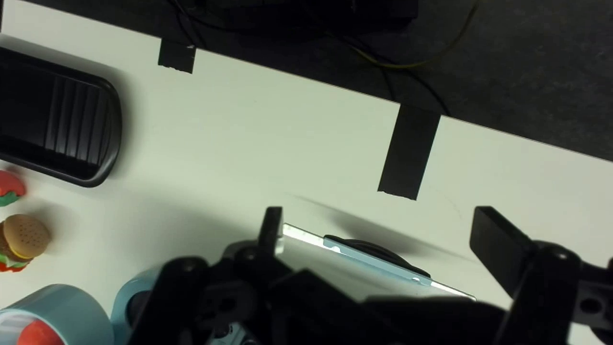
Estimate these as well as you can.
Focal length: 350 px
Do you know how wide the tape strip is?

around 50 mm

From end to end, how long is the tape strip?

around 112 mm

The black tray — depth?

around 496 mm

What distance is the black handle from the camera at?

around 460 mm

